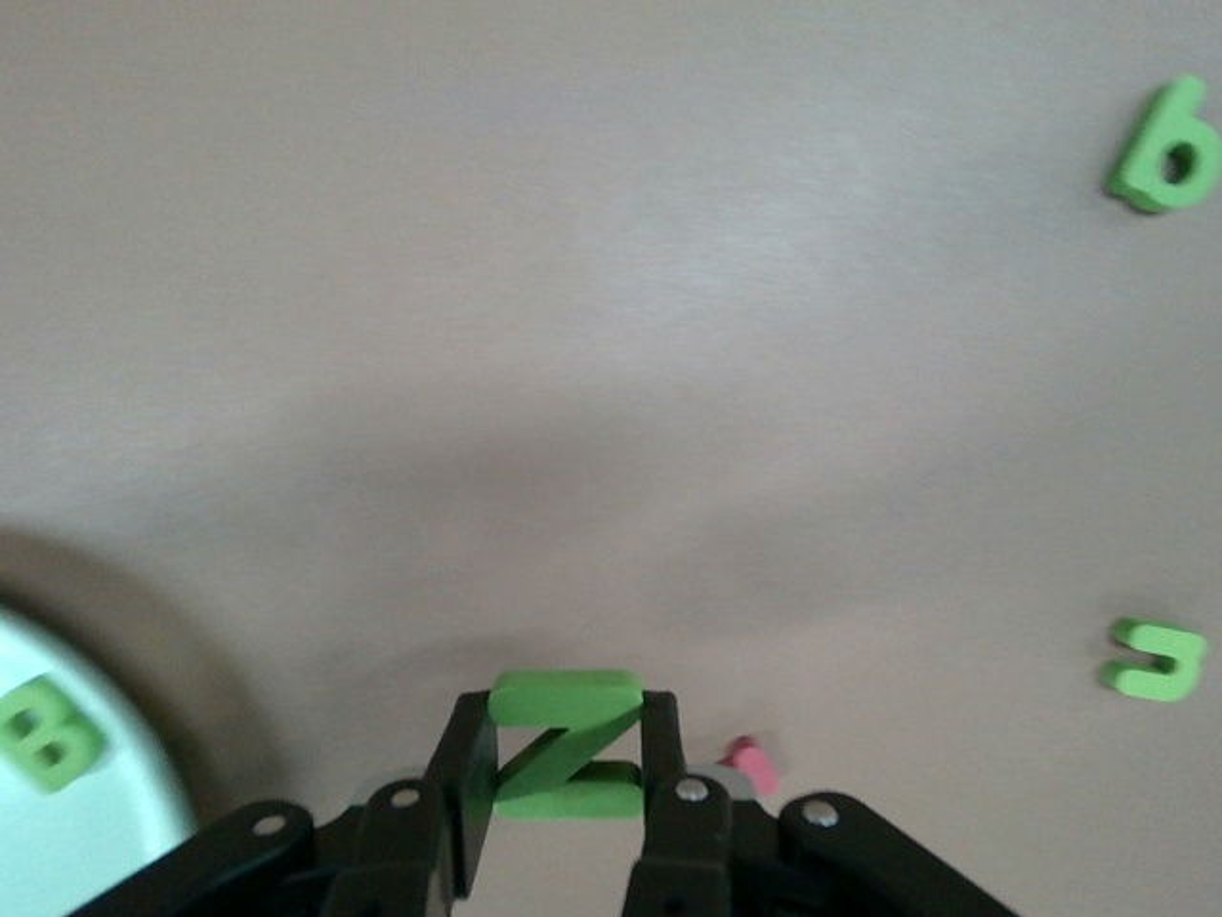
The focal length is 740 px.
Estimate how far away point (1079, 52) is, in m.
0.204
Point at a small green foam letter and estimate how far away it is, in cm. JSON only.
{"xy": [1177, 650], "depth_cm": 22.3}
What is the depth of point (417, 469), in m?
0.215
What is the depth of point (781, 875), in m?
0.104
